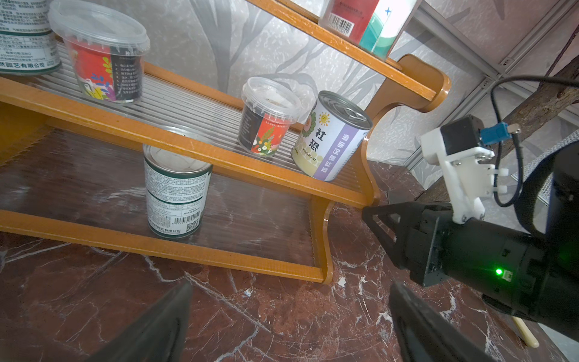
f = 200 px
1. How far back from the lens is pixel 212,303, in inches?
Around 10.4in.
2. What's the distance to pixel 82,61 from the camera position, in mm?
It's 178mm away.
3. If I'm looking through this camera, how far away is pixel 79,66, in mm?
It's about 181mm away.
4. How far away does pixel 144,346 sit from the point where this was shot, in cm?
Looks like 6.8cm.
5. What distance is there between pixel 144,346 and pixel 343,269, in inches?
Somewhere around 14.4in.
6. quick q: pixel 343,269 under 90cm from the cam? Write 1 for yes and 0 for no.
1
